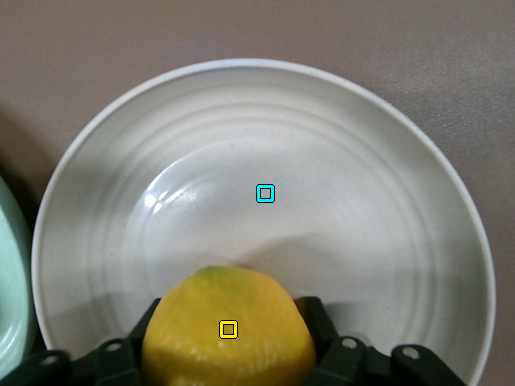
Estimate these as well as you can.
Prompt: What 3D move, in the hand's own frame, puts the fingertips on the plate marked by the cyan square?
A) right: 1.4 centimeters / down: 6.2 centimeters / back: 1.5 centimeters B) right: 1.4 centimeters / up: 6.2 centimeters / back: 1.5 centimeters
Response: B

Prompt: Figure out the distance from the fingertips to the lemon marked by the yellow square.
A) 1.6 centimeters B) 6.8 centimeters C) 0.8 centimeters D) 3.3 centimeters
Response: B

